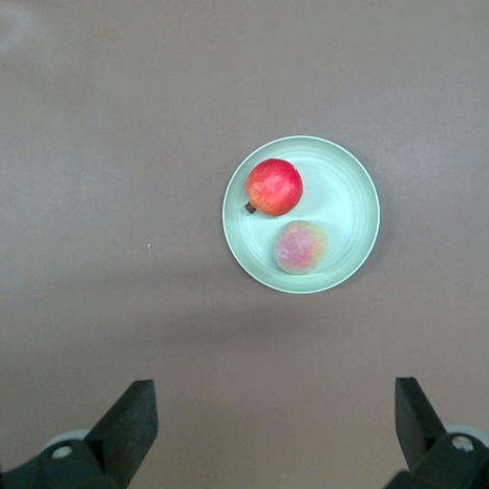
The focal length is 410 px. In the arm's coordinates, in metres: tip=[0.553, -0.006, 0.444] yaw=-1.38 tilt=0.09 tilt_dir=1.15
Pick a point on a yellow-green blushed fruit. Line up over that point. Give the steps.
Yellow-green blushed fruit: pixel (301, 247)
Where the gripper would land: (313, 263)
Offset right in the picture ≈ -0.016 m
Offset up in the picture ≈ 0.023 m
Picture right, in the arm's axes = (cos(yaw), sin(yaw)) = (cos(-1.38), sin(-1.38)) = (0.190, -0.982)
Picture up, in the arm's axes = (-sin(yaw), cos(yaw)) = (0.982, 0.190)
Move = offset right * picture right + offset up * picture up = -0.016 * (0.190, -0.982) + 0.023 * (0.982, 0.190) = (0.020, 0.020) m
Goal = tip + move = (0.553, -0.006) + (0.020, 0.020) = (0.573, 0.014) m
Distance to move = sqrt(0.020^2 + 0.020^2) = 0.028 m
Lined up before moving (within 0.02 m)? 0.028 >= 0.02, so no
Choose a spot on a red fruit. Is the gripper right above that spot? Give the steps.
Red fruit: pixel (275, 186)
Where the gripper would land: (313, 263)
Offset right in the picture ≈ -0.048 m
Offset up in the picture ≈ 0.105 m
Picture right, in the arm's axes = (cos(yaw), sin(yaw)) = (cos(-1.38), sin(-1.38)) = (0.190, -0.982)
Picture up, in the arm's axes = (-sin(yaw), cos(yaw)) = (0.982, 0.190)
Move = offset right * picture right + offset up * picture up = -0.048 * (0.190, -0.982) + 0.105 * (0.982, 0.190) = (0.094, 0.067) m
Goal = tip + move = (0.553, -0.006) + (0.094, 0.067) = (0.647, 0.061) m
Distance to move = sqrt(0.094^2 + 0.067^2) = 0.115 m
Lined up (within 0.02 m)? 0.115 >= 0.02, so no
